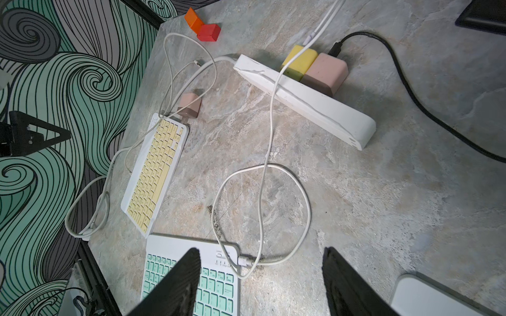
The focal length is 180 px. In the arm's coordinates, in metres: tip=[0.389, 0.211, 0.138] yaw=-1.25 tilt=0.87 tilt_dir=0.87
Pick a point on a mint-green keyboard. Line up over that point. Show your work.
Mint-green keyboard: pixel (215, 297)
Where the gripper would land: (320, 229)
Offset right in the image ≈ -0.159 m
Offset up in the image ≈ -0.102 m
Image right, in the arm's axes = (cos(yaw), sin(yaw)) = (cos(-1.25), sin(-1.25)) = (0.315, -0.949)
Image up, in the arm's axes = (-sin(yaw), cos(yaw)) = (0.949, 0.315)
Move = offset right × image right + offset up × image up = -0.159 × (0.315, -0.949) + (-0.102) × (0.949, 0.315) = (-0.147, 0.119) m
Target = tip + move = (0.389, 0.211) + (-0.147, 0.119) = (0.242, 0.330) m
Distance to move = √((-0.147)² + 0.119²) = 0.189 m
Already lined up (within 0.02 m)? 0.189 ≥ 0.02, so no
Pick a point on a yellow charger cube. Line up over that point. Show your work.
Yellow charger cube: pixel (297, 68)
Where the gripper would land: (320, 229)
Offset right in the image ≈ -0.008 m
Offset up in the image ≈ 0.190 m
Image right, in the arm's axes = (cos(yaw), sin(yaw)) = (cos(-1.25), sin(-1.25)) = (0.315, -0.949)
Image up, in the arm's axes = (-sin(yaw), cos(yaw)) = (0.949, 0.315)
Move = offset right × image right + offset up × image up = -0.008 × (0.315, -0.949) + 0.190 × (0.949, 0.315) = (0.178, 0.067) m
Target = tip + move = (0.389, 0.211) + (0.178, 0.067) = (0.567, 0.278) m
Distance to move = √(0.178² + 0.067²) = 0.190 m
Already lined up (within 0.02 m)? 0.190 ≥ 0.02, so no
